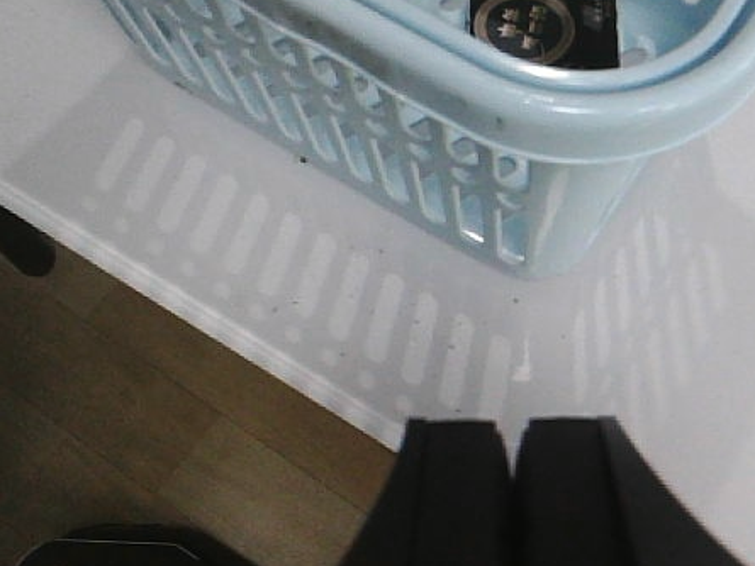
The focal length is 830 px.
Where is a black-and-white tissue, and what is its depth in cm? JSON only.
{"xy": [545, 26], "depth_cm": 40.6}
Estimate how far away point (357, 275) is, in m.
0.384
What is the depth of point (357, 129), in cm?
32.3
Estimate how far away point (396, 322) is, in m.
0.375
